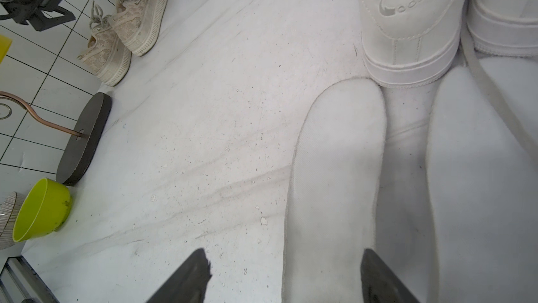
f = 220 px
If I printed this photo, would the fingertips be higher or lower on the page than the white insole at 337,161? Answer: lower
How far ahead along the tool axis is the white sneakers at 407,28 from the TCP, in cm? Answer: 9.3 centimeters
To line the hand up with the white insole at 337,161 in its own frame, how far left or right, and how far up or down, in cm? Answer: right 4.9 centimeters / down 2.2 centimeters
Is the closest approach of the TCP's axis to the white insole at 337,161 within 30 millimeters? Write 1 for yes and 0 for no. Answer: 0
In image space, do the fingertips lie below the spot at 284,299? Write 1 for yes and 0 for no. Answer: 0
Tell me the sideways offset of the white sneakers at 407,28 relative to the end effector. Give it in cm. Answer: right 7.9 centimeters
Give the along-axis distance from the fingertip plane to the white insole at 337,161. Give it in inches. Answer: 4.3 inches
